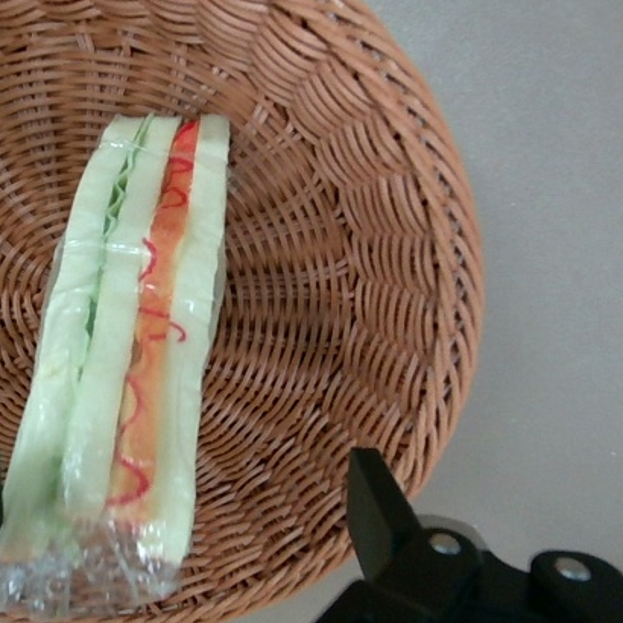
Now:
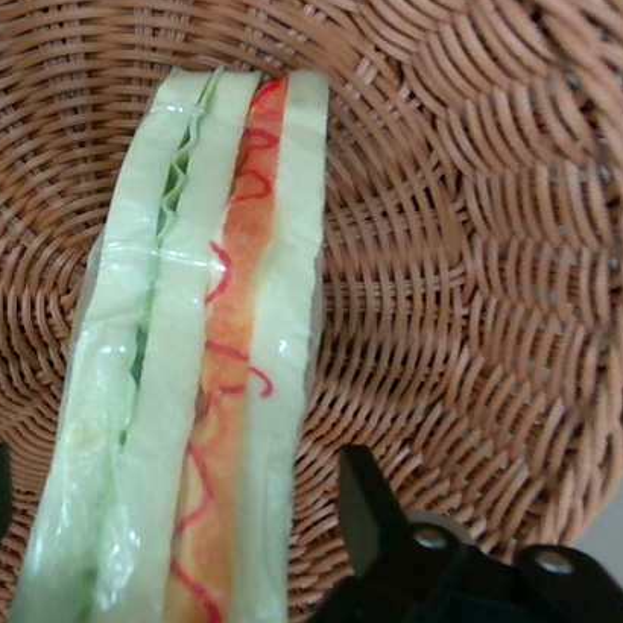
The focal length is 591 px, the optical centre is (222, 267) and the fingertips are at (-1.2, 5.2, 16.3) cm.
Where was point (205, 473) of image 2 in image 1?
[138, 392]
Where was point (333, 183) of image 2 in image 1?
[241, 197]
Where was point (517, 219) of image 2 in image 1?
[374, 218]
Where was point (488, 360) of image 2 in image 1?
[369, 331]
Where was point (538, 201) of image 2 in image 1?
[384, 203]
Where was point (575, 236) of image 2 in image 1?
[408, 227]
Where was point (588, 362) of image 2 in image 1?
[427, 321]
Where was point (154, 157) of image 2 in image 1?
[101, 179]
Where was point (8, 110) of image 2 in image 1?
out of view
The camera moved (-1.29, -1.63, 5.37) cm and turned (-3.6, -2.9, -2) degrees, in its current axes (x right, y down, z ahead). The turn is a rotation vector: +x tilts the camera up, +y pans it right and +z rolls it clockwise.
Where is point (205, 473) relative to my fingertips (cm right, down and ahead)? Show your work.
In image 1: (138, 392)
Lens distortion: small
Corrected for the turn = (138, 392) rotated by (3.6, 2.9, 2) degrees = (165, 351)
Disparity in y = 351 - 473 = -122 px
Pixels from centre = 351 - 267 = 84 px
Depth = (focal length * move down - pixels from centre * move ahead) / disparity = (591 * (-1.63) - 84 * 5.37) / (-122) = (-963.33 - 451.08) / (-122) = -1414.41 / (-122) = 11.6 cm
Right of the camera = (x - centre x) * depth / focal length = (205 - 222) * 11.6 / 591 = -0.3 cm
Down from the camera = (y - centre y) * depth / focal length = (473 - 267) * 11.6 / 591 = 4.0 cm
From the fingertips = (right, down, depth) - fingertips = (-0.3, 4.0, 11.6) - (-1.2, 5.2, 16.3) = (0.9, -1.2, -4.7) cm
Would closing now pinch that exact spot? no
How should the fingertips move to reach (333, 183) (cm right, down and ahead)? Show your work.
In image 1: (241, 197)
Lens distortion: small
Corrected for the turn = (241, 197) rotated by (3.6, 2.9, 2) degrees = (274, 160)
Disparity in x = 274 - 333 = -59 px
Pixels from centre = 274 - 222 = 52 px
Depth = (focal length * move right - pixels from centre * move ahead) / disparity = (591 * (-1.29) - 52 * 5.37) / (-59) = (-762.39 - 279.24) / (-59) = -1041.63 / (-59) = 17.7 cm
Right of the camera = (x - centre x) * depth / focal length = (333 - 222) * 17.7 / 591 = 3.3 cm
Down from the camera = (y - centre y) * depth / focal length = (183 - 267) * 17.7 / 591 = -2.5 cm
From the fingertips = (right, down, depth) - fingertips = (3.3, -2.5, 17.7) - (-1.2, 5.2, 16.3) = (4.5, -7.7, 1.4) cm
Would closing now pinch that exact spot? no
